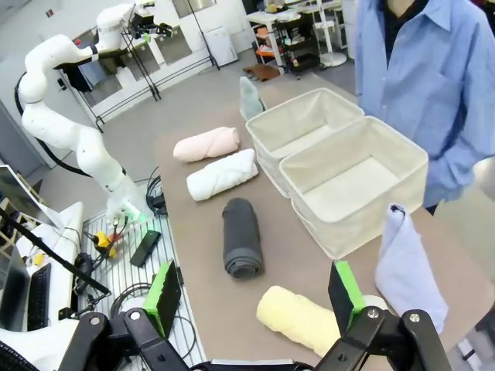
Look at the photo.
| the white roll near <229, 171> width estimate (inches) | 3 |
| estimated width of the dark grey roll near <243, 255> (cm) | 8 |
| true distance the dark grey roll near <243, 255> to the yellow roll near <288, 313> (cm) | 16 |
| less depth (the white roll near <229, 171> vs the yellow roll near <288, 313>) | yellow roll |
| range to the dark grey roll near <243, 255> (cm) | 58 |
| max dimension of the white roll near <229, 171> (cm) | 20 |
